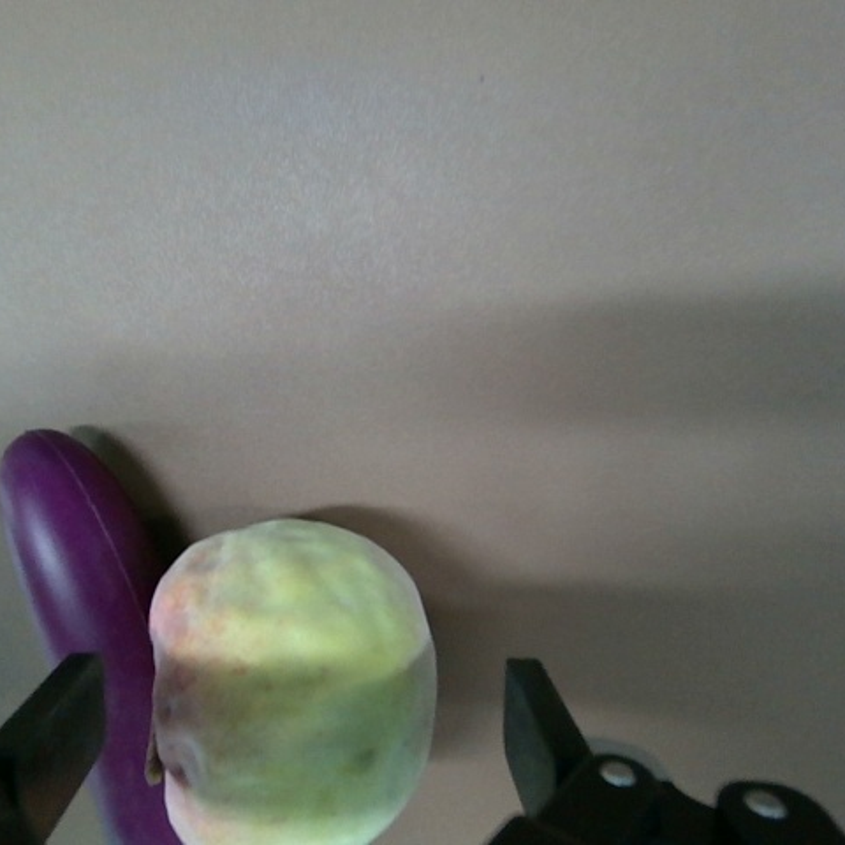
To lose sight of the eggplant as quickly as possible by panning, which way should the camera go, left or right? right
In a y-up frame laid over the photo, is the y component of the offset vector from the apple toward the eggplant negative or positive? positive
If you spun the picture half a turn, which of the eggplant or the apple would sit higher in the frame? the apple
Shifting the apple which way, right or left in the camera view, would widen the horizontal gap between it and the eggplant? right
